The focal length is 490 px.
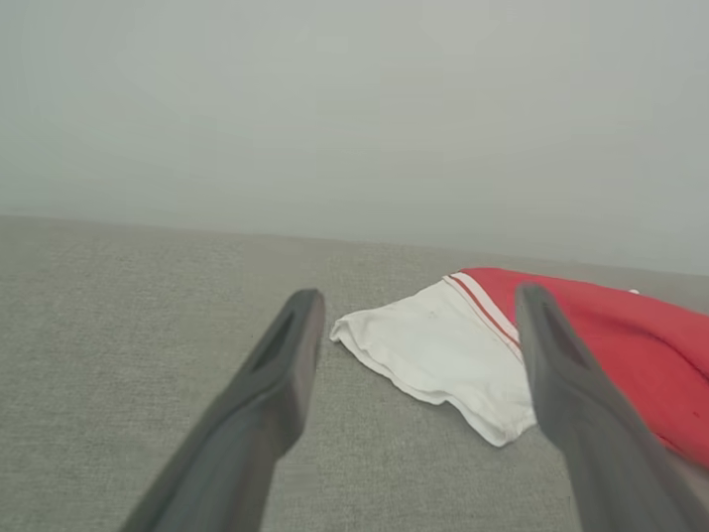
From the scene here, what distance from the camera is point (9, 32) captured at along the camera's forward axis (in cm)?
54.6

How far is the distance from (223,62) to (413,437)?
0.471 meters

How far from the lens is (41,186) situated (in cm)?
62.6

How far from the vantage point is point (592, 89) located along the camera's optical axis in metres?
0.577

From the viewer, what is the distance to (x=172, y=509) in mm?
66

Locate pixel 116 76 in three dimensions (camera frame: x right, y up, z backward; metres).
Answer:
(-0.252, 0.204, -0.568)

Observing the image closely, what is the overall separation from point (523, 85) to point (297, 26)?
0.272 meters

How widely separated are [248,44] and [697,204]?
0.661 m

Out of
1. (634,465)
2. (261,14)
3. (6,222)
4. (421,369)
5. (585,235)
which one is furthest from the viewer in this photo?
(585,235)

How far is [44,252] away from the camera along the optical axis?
388 mm

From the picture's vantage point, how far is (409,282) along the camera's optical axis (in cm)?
39.9

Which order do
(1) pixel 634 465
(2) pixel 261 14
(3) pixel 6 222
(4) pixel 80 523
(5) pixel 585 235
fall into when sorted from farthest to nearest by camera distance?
(5) pixel 585 235
(2) pixel 261 14
(3) pixel 6 222
(4) pixel 80 523
(1) pixel 634 465

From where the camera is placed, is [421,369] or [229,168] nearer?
[421,369]

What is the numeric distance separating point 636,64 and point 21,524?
2.300 feet

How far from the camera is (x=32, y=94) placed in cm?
57.6

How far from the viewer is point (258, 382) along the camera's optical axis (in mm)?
84

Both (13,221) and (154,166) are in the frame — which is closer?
(13,221)

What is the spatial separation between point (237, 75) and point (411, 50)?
0.196 metres

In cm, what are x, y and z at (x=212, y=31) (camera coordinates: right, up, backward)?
(-14.8, 25.0, -54.6)

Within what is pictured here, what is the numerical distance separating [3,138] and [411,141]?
1.502 ft

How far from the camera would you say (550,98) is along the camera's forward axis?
0.582 metres

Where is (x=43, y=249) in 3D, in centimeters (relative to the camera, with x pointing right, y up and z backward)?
(-22.4, 1.2, -39.3)

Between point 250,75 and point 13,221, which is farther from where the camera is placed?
point 250,75
